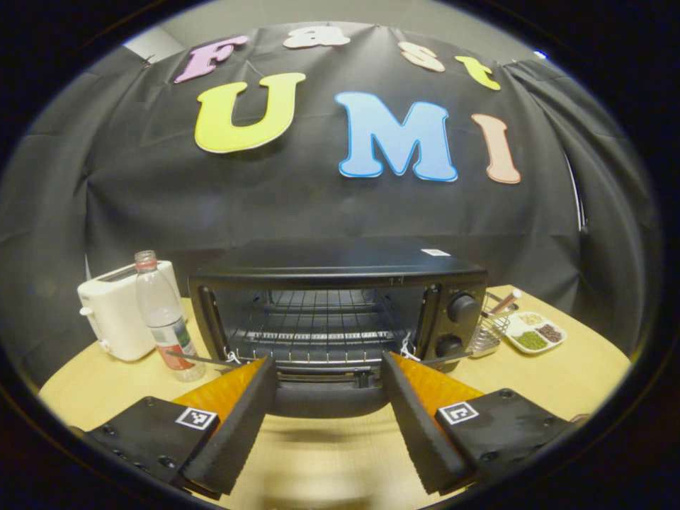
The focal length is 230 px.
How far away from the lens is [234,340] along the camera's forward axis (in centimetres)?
28.1

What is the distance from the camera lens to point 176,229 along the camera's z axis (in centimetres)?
51.2

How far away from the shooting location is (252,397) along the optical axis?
0.280 ft

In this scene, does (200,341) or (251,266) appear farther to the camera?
(200,341)

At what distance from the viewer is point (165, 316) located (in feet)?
0.725

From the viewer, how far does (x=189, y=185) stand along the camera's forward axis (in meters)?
0.495

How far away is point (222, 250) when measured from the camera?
0.540m

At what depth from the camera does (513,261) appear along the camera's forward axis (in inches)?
25.14

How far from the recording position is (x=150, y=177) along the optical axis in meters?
0.465

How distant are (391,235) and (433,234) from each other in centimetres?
12.4

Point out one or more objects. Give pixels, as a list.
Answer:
- light wooden table (321, 460)

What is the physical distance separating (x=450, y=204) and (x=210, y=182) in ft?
2.175

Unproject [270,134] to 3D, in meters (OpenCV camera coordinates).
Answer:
(-0.173, -0.358, 0.490)

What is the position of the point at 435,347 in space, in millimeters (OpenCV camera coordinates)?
(128, 135, 255)

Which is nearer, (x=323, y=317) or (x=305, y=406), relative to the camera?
(x=305, y=406)

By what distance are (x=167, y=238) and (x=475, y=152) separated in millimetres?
990

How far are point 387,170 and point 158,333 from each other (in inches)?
24.36

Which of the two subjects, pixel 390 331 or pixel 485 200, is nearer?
pixel 390 331
